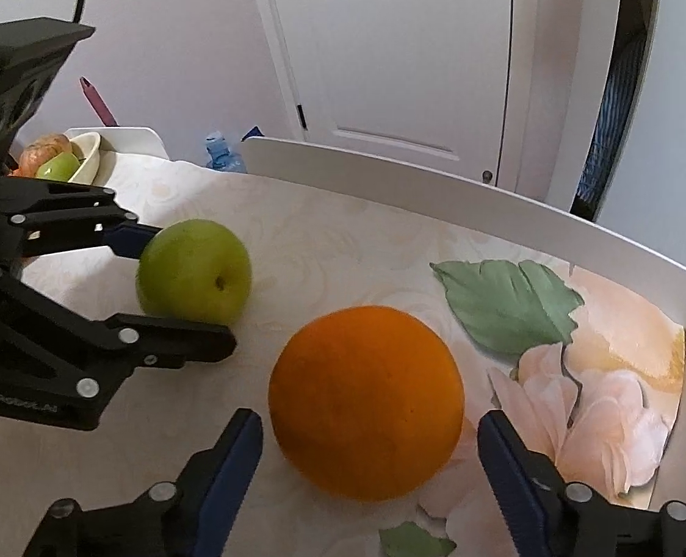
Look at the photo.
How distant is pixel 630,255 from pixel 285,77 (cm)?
135.7

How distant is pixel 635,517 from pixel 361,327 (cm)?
8.5

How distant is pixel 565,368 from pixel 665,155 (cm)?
13.4

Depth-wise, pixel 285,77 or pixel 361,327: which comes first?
pixel 361,327

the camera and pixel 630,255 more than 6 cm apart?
Yes

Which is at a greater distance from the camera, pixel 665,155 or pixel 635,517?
pixel 665,155

